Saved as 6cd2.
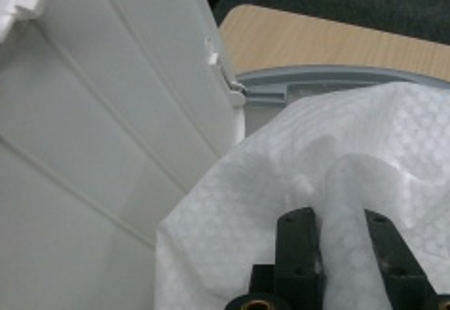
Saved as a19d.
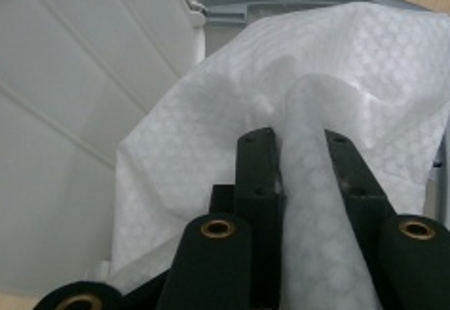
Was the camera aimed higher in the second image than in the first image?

No

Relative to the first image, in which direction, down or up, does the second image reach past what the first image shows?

Down

